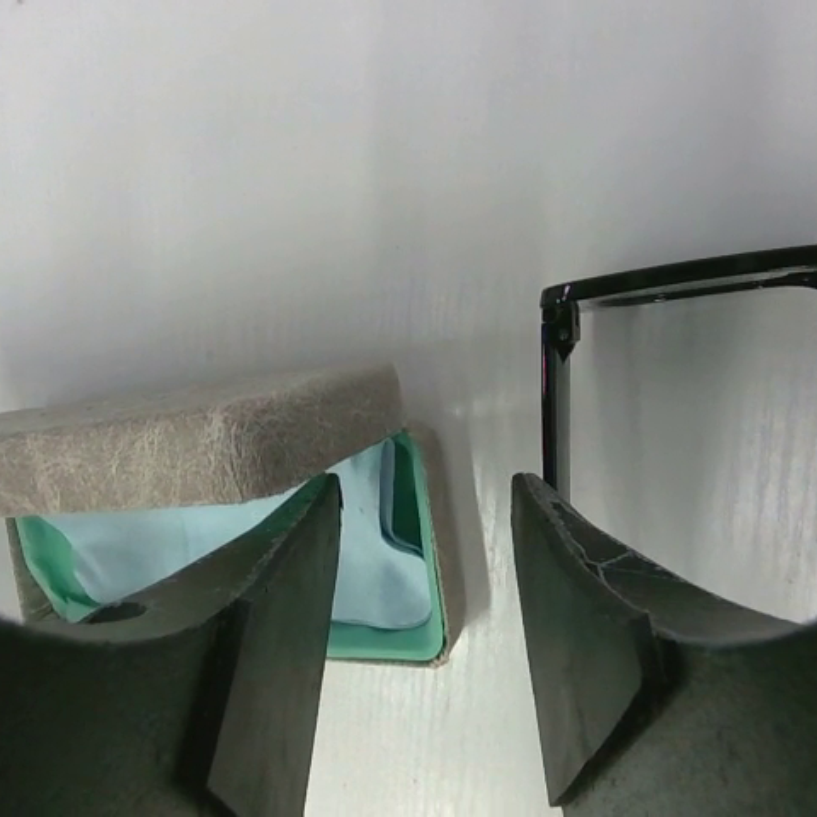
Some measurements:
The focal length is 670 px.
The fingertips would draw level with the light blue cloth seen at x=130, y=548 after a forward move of 2.8 cm.
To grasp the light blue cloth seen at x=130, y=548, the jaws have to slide left.
